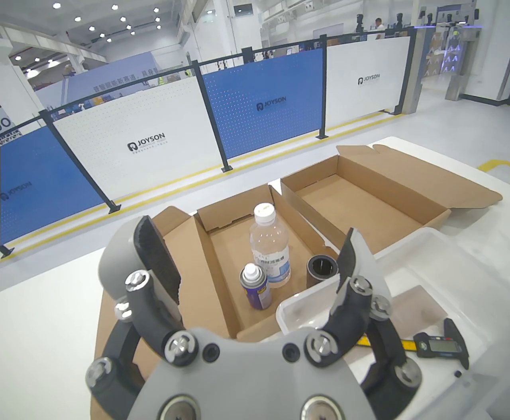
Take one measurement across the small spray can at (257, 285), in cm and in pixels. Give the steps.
Real size: about 3.9 cm
Edge pixels: (245, 291), (268, 281)
Size in the image = sqrt((268 - 245)^2 + (291 - 281)^2) = 25 px
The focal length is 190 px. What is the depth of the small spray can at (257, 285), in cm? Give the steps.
Depth = focal length * real size / size in the image = 190 * 3.9 / 25 = 29.6 cm
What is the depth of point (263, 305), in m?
0.34
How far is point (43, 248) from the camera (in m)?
1.99
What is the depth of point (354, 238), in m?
0.11
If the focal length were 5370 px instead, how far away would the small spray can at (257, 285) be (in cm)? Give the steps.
Depth = focal length * real size / size in the image = 5370 * 3.9 / 25 = 837.7 cm
